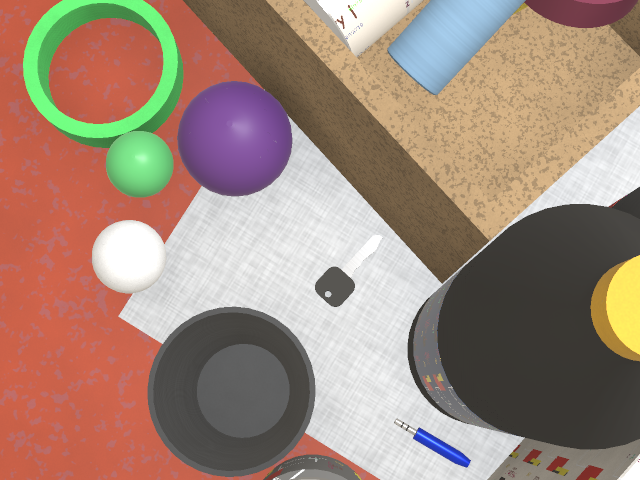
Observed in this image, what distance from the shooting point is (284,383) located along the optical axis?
569 mm

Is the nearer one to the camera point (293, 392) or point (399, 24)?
point (293, 392)

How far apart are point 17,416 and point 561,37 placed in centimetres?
40.4

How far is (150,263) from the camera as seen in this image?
54.9 cm

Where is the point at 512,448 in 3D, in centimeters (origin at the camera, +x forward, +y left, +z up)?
(56.7, -11.3, -12.2)

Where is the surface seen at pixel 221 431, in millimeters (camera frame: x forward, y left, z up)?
(565, 58, -112)

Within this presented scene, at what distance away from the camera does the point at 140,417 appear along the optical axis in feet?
1.875

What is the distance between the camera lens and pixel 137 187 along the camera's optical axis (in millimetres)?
561

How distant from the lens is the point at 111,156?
22.07 inches

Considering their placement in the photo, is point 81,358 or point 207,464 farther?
point 81,358

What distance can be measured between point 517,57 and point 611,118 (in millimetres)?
188

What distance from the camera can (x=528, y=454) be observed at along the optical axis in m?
0.525

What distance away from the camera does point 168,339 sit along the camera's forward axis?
1.643 feet

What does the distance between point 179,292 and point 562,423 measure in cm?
30.6

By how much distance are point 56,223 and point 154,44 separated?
0.128 metres

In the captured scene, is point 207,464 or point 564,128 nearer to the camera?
point 207,464

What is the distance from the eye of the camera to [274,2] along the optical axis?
43.0 cm

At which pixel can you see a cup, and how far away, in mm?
(231, 391), 568 mm
